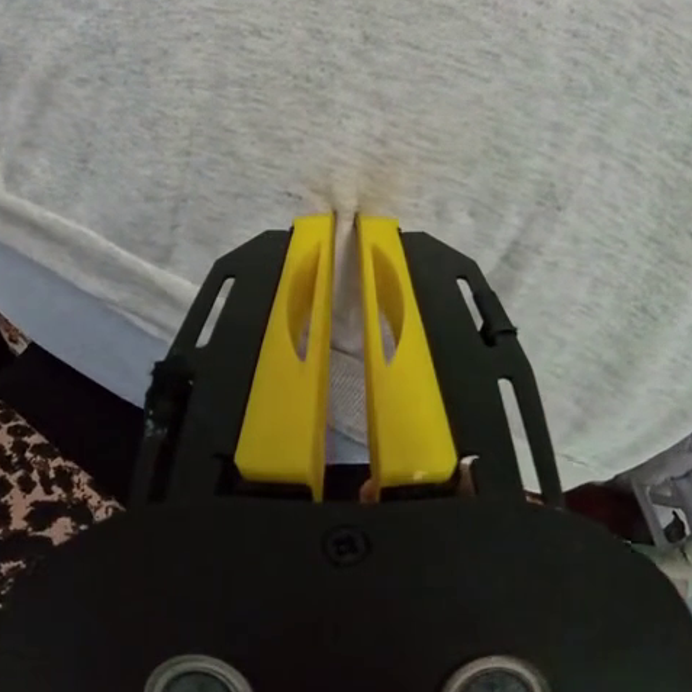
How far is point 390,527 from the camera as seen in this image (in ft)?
0.18

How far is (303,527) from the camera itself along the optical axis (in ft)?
0.18

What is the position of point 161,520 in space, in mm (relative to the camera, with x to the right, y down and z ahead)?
(-27, 27, 55)

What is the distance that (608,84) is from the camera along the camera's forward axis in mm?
104

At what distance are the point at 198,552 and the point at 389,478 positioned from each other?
0.106 feet

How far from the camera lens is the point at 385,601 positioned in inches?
1.92

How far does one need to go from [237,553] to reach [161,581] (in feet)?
0.04

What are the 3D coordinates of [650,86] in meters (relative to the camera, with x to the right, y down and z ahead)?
(0.113, -0.086, 0.099)

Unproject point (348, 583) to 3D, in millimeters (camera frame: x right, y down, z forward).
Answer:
(0, 32, 50)

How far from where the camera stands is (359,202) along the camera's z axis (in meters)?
0.16

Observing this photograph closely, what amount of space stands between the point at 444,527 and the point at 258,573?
0.085ft

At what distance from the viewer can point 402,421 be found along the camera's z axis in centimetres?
7.2

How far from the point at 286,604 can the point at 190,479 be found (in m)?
0.03

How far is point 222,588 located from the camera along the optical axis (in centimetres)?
5.0

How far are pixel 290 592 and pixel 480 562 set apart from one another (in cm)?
2.5

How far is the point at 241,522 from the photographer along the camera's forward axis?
0.06 meters

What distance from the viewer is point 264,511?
5.7 centimetres
